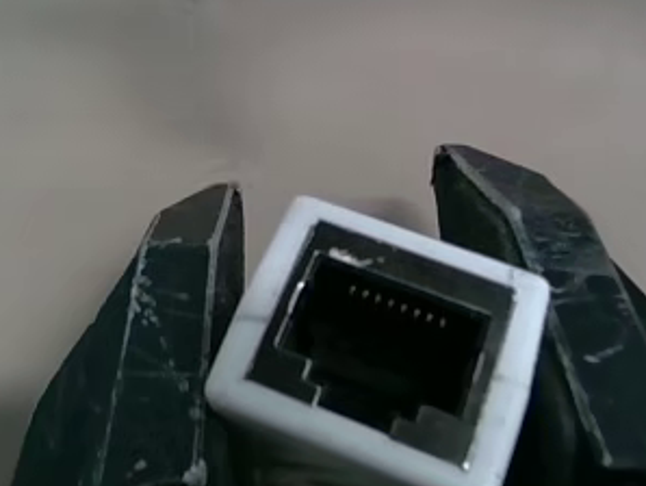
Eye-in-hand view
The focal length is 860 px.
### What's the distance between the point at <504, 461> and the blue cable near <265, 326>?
There isn't a blue cable in this view.

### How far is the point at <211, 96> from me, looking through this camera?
roughly 119 mm

